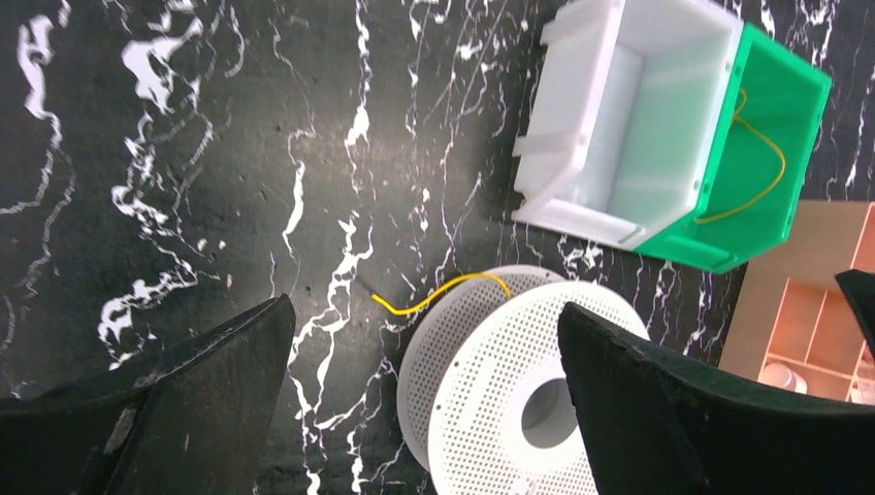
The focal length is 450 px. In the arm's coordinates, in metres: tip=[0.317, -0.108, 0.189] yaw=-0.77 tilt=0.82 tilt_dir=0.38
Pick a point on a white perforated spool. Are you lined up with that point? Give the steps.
White perforated spool: pixel (463, 308)
Going straight down, the gripper lands at: (323, 243)
Error right in the image ≈ 0.108 m
Error up in the image ≈ -0.057 m
Image right, in the arm's axes = (cos(yaw), sin(yaw)) = (cos(-0.77), sin(-0.77)) = (0.718, -0.696)
Image up, in the arm's axes = (-sin(yaw), cos(yaw)) = (0.696, 0.718)
Move = error right × image right + error up × image up = 0.108 × (0.718, -0.696) + (-0.057) × (0.696, 0.718) = (0.038, -0.116) m
Goal = tip + move = (0.317, -0.108) + (0.038, -0.116) = (0.355, -0.224) m
Distance to move = √(0.038² + (-0.116)²) = 0.122 m
Lined up (within 0.02 m)? 0.122 ≥ 0.02, so no
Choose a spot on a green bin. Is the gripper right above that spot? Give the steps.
Green bin: pixel (785, 87)
Going straight down, the gripper lands at: (323, 243)
Error right in the image ≈ 0.382 m
Error up in the image ≈ 0.125 m
Image right, in the arm's axes = (cos(yaw), sin(yaw)) = (cos(-0.77), sin(-0.77)) = (0.718, -0.696)
Image up, in the arm's axes = (-sin(yaw), cos(yaw)) = (0.696, 0.718)
Move = error right × image right + error up × image up = 0.382 × (0.718, -0.696) + 0.125 × (0.696, 0.718) = (0.361, -0.176) m
Goal = tip + move = (0.317, -0.108) + (0.361, -0.176) = (0.678, -0.284) m
Distance to move = √(0.361² + (-0.176)²) = 0.402 m
Lined up (within 0.02 m)? 0.402 ≥ 0.02, so no
